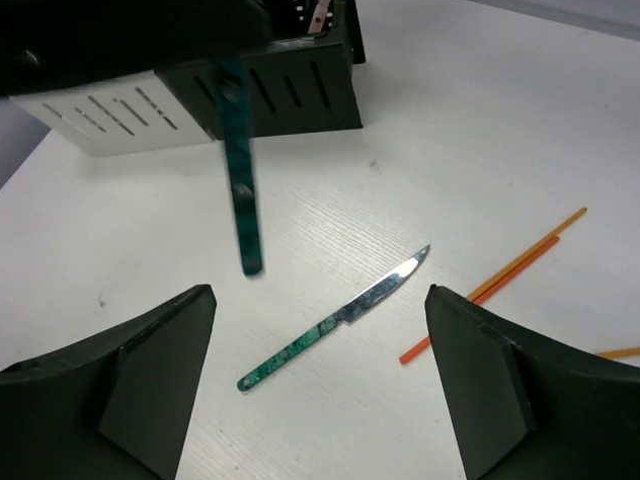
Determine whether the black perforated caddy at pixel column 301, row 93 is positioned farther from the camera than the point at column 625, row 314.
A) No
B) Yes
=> B) Yes
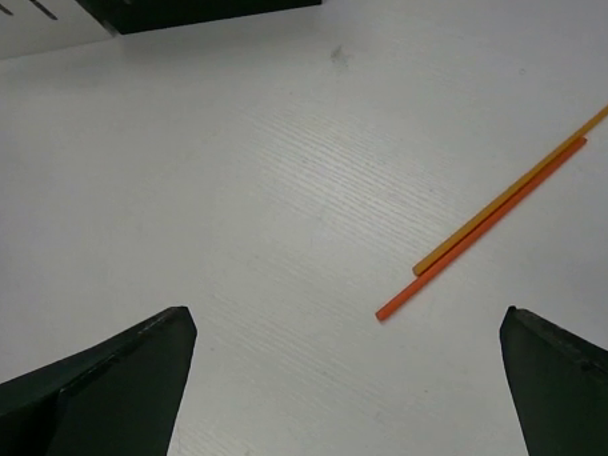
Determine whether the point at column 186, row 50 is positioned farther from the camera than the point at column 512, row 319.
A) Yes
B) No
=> A) Yes
